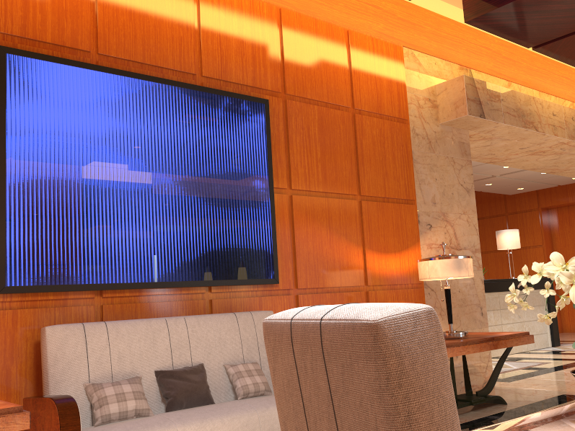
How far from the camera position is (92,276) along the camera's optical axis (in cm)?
396

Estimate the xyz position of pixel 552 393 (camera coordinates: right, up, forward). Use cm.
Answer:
(247, -165, 589)

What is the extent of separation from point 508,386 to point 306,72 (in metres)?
3.77

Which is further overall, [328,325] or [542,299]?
[542,299]

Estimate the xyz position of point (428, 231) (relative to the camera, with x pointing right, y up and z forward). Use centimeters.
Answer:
(138, -16, 626)

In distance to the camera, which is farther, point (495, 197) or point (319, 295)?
point (495, 197)

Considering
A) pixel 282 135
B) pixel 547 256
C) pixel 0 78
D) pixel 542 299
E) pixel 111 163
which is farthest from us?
pixel 547 256

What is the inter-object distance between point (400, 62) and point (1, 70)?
3803 mm

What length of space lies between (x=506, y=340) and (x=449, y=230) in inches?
60.2

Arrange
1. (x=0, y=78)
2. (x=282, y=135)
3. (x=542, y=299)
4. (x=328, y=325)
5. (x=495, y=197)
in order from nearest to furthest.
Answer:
(x=328, y=325)
(x=0, y=78)
(x=282, y=135)
(x=542, y=299)
(x=495, y=197)

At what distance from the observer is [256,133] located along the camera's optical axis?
493cm

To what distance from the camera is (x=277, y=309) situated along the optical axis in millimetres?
4885

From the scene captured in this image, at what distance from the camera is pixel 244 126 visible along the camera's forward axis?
4872mm

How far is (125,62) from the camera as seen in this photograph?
4.39 m

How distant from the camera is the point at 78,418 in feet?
10.2

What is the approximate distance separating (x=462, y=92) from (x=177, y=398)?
14.1ft

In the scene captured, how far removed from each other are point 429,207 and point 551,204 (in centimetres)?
828

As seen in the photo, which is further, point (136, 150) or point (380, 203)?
point (380, 203)

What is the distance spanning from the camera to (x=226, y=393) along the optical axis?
161 inches

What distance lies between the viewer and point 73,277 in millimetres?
3881

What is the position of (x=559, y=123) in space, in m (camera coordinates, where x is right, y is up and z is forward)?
(3.26, 1.10, 7.58)

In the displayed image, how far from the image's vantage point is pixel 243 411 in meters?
3.73

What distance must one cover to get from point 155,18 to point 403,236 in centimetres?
292
